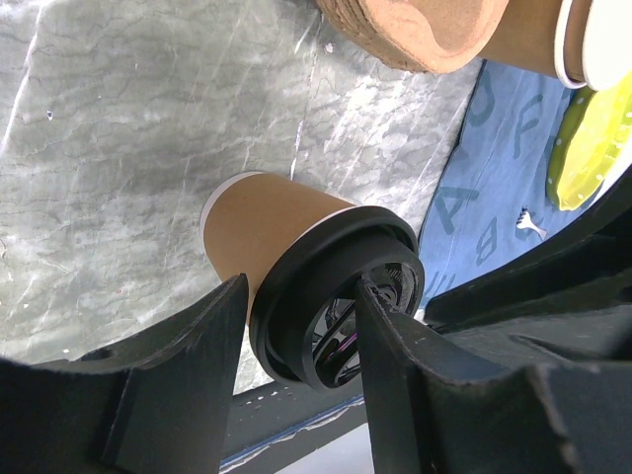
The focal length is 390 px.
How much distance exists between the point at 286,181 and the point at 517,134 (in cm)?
27.5

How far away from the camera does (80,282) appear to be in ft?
0.632

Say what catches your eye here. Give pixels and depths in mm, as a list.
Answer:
- lid [316, 296]: 139 mm

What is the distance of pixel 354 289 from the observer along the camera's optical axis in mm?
146

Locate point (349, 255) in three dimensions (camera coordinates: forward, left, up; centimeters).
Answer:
(14.5, -1.3, -0.6)

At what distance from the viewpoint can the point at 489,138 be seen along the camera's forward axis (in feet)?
1.131

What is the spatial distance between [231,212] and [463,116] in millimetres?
227

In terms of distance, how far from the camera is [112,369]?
0.194 ft

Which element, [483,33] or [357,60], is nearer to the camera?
[483,33]

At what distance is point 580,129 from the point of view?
440 millimetres

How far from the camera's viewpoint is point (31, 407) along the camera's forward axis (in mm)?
43

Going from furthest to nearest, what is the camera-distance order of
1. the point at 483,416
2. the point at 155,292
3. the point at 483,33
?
the point at 155,292
the point at 483,33
the point at 483,416

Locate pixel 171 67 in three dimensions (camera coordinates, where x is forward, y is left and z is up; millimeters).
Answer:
(174, 65, 78)

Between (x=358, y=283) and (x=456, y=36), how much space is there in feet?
0.448

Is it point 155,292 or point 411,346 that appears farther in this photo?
point 155,292

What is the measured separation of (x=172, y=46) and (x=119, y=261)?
0.108 meters

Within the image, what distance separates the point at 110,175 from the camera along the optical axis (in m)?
0.179

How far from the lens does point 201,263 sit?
230mm
